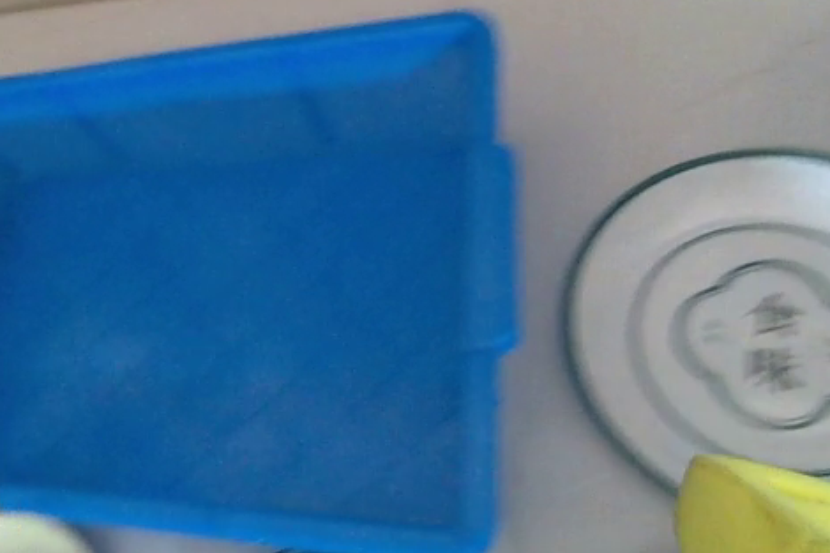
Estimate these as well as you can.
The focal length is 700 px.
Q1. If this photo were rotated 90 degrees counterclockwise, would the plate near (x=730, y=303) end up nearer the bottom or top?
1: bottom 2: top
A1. 2

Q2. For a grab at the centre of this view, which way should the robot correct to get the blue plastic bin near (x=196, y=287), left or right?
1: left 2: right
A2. 1

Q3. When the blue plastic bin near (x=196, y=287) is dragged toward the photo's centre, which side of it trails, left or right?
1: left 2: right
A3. 1

